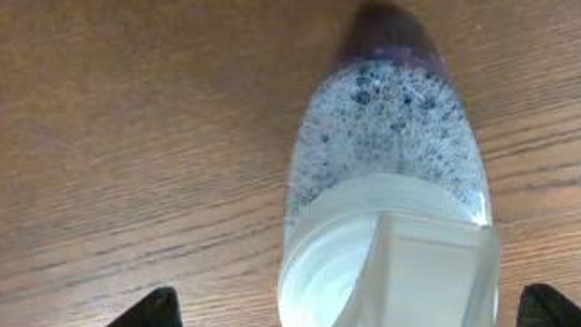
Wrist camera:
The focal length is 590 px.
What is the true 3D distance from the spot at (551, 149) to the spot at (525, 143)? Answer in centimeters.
1.0
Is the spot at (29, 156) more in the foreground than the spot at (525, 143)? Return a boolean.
False
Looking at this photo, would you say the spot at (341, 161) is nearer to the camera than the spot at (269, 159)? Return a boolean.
True
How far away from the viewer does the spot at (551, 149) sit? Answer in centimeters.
21.9
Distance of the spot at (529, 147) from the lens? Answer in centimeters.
22.0
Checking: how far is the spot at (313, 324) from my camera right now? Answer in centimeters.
11.2
